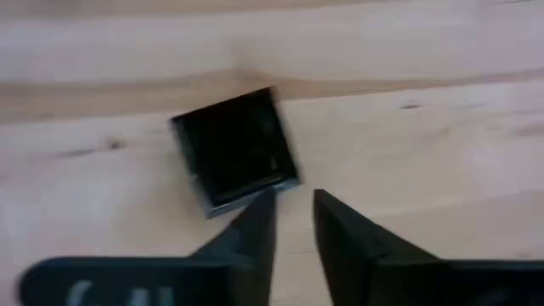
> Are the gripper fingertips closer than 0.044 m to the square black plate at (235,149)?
no
